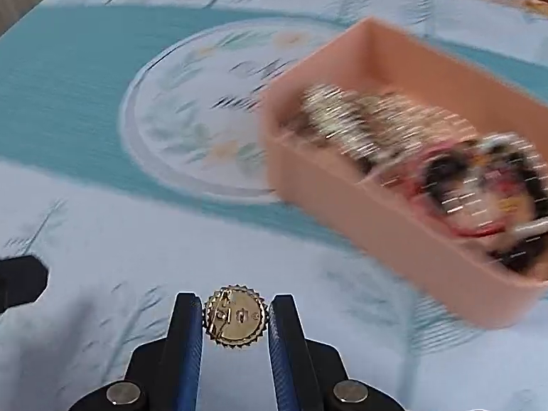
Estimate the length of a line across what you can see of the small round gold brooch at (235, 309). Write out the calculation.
True size ≈ 1.8 cm
Edges: (235, 284), (235, 348)
Apparent size = 348 − 284 = 64 px
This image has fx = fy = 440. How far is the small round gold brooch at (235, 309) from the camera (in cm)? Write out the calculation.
Depth = focal length × true size ÷ apparent size = 440 × 1.8 ÷ 64 = 12.4 cm
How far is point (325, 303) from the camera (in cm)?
19.6
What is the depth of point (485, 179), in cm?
21.4
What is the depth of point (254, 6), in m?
0.383
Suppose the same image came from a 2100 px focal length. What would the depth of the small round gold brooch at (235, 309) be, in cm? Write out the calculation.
Depth = focal length × true size ÷ apparent size = 2100 × 1.8 ÷ 64 = 59.1 cm
